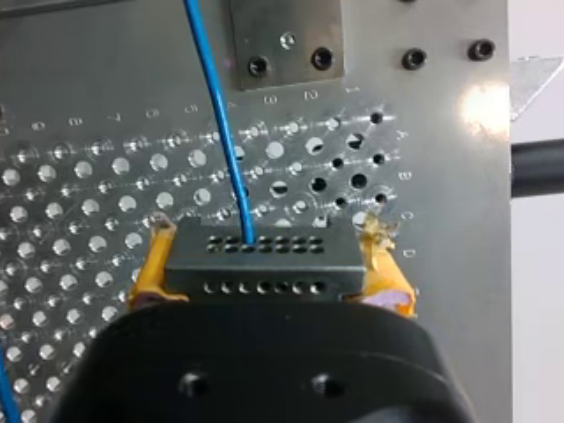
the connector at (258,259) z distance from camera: 112 millimeters
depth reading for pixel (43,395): 300 millimeters
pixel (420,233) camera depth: 292 millimeters
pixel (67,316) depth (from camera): 296 millimeters
